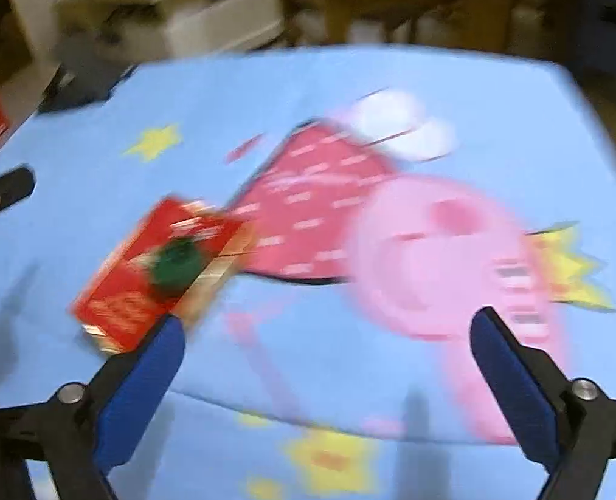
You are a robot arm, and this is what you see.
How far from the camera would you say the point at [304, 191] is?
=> 20.8 centimetres
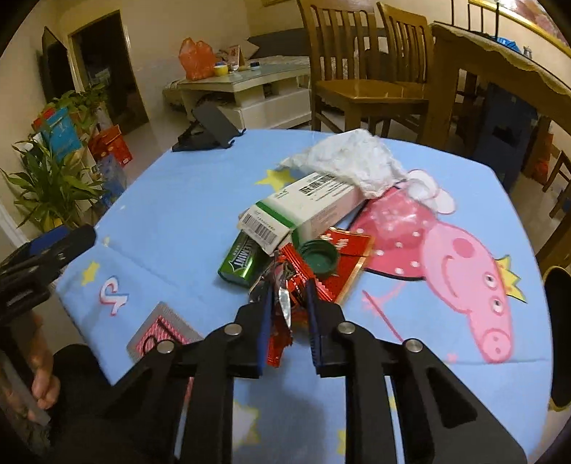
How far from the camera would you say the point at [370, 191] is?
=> 19.6 centimetres
